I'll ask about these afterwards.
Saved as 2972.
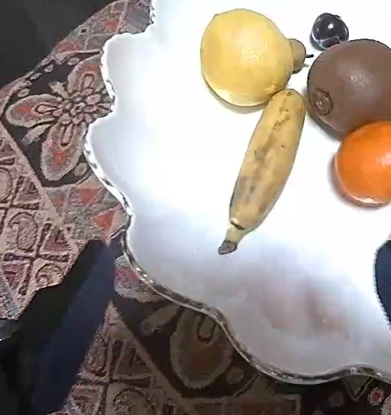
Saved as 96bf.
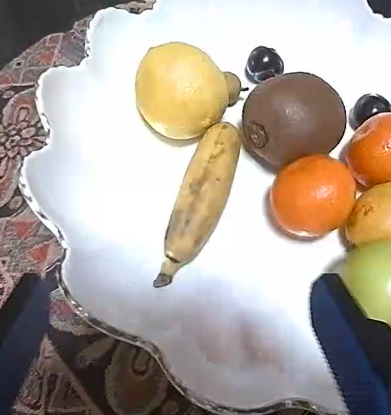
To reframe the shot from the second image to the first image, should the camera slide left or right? left
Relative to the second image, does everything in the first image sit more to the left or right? right
